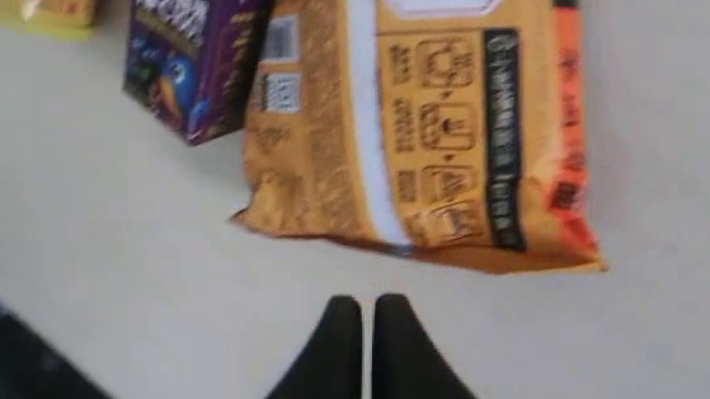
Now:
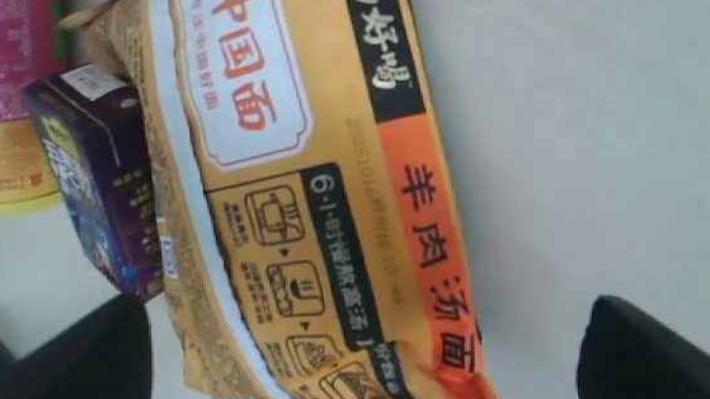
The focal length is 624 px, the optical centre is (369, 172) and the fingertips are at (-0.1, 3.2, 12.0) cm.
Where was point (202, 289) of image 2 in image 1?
[338, 119]
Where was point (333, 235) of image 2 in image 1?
[499, 87]
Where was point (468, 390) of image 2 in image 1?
[572, 227]
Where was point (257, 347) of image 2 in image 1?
[386, 174]
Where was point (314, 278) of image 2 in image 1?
[469, 119]
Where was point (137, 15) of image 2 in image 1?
out of view
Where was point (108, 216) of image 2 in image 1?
[211, 48]
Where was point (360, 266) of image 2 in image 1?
[519, 113]
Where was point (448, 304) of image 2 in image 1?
[573, 158]
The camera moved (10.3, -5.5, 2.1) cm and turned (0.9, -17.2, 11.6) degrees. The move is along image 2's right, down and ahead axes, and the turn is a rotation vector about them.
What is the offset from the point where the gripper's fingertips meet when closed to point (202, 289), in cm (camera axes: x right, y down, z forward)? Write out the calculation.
In image 1: (338, 119)
Lens distortion: small
Corrected for the turn = (338, 119) rotated by (-0.9, 17.2, -11.6) degrees = (518, 116)
Disparity in x = 518 - 202 = 316 px
Pixels from centre = 518 - 369 = 149 px
Depth = (focal length * move right - pixels from centre * move ahead) / disparity = (624 * 10.3 - 149 * 2.1) / 316 = (6427.2 - 312.9) / 316 = 6114.3 / 316 = 19.3 cm
Right of the camera = (x - centre x) * depth / focal length = (202 - 369) * 19.3 / 624 = -5.2 cm
Down from the camera = (y - centre y) * depth / focal length = (289 - 172) * 19.3 / 624 = 3.6 cm
Offset = (right, down, depth) - fingertips = (-5.2, 3.6, 19.3) - (-0.1, 3.2, 12.0) = (-5.1, 0.4, 7.3) cm
Would the fingertips close on that exact spot? no
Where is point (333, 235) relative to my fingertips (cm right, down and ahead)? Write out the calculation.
In image 1: (499, 87)
Lens distortion: small
Corrected for the turn = (499, 87) rotated by (-0.9, 17.2, -11.6) degrees = (690, 40)
Disparity in x = 690 - 333 = 357 px
Pixels from centre = 690 - 369 = 321 px
Depth = (focal length * move right - pixels from centre * move ahead) / disparity = (624 * 10.3 - 321 * 2.1) / 357 = (6427.2 - 674.1) / 357 = 5753.1 / 357 = 16.1 cm
Right of the camera = (x - centre x) * depth / focal length = (333 - 369) * 16.1 / 624 = -0.9 cm
Down from the camera = (y - centre y) * depth / focal length = (235 - 172) * 16.1 / 624 = 1.6 cm
Offset = (right, down, depth) - fingertips = (-0.9, 1.6, 16.1) - (-0.1, 3.2, 12.0) = (-0.8, -1.6, 4.1) cm
Would the fingertips close on that exact spot? no
